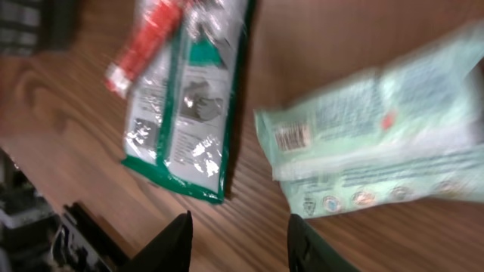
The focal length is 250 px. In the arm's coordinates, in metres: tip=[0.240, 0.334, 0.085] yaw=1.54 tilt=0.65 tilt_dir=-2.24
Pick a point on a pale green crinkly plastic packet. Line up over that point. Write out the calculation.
Pale green crinkly plastic packet: at (407, 103)
Going straight down, the gripper lands at: (299, 183)
Gap right in the image: about 0.056 m
Gap up in the image: about 0.050 m
Image right, in the arm's axes = (cos(yaw), sin(yaw)) = (cos(1.54), sin(1.54)) = (0.031, 1.000)
Image up, in the arm's axes = (-sin(yaw), cos(yaw)) = (-1.000, 0.031)
Move = gap right * image right + gap up * image up = 0.056 * (0.031, 1.000) + 0.050 * (-1.000, 0.031) = (-0.048, 0.058) m
Goal = tip + move = (0.240, 0.334) + (-0.048, 0.058) = (0.192, 0.392) m
Length of the move = sqrt((-0.048)^2 + 0.058^2) = 0.075 m
Already lined up (within 0.02 m)? 0.075 >= 0.02, so no
